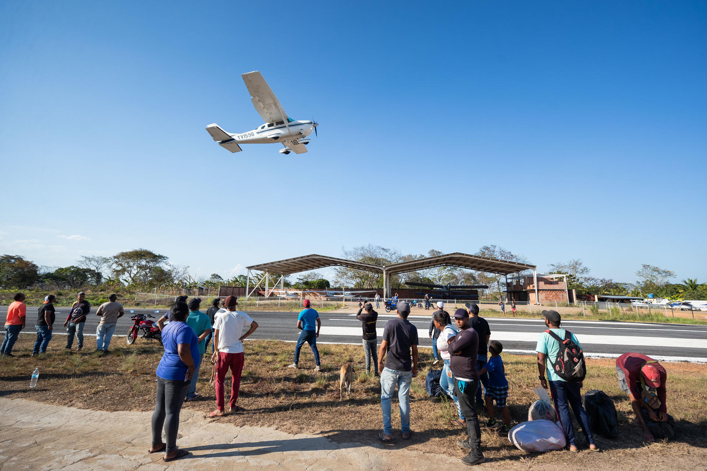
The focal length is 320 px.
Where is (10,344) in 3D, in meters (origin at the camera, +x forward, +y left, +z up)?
(9.03, 9.73, -3.08)

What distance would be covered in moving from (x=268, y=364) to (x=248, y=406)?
3.23 metres

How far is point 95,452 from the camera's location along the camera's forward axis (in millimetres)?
4168

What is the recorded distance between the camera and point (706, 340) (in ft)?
50.4

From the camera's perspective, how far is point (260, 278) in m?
47.0

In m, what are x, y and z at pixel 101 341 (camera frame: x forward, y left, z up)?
(9.91, 7.83, -3.29)

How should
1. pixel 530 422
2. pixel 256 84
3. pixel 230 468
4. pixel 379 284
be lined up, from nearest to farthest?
pixel 230 468, pixel 530 422, pixel 256 84, pixel 379 284

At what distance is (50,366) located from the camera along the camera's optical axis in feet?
27.2

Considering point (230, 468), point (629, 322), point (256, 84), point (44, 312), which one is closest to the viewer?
point (230, 468)

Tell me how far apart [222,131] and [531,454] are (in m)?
17.4

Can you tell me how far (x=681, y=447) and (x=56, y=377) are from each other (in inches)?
471

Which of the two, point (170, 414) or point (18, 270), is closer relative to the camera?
point (170, 414)

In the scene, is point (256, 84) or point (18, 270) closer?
point (256, 84)

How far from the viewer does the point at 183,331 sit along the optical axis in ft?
13.2

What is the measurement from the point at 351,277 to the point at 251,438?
1926 inches

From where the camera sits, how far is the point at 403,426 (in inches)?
183

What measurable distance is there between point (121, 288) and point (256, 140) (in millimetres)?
40203

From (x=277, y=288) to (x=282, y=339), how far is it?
32.7m

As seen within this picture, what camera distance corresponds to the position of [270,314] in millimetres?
24906

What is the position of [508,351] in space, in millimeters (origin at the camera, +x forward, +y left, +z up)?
(11797, -5744, -4286)

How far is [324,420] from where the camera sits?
5.34 metres

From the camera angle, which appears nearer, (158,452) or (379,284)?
(158,452)

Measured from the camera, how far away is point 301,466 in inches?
153
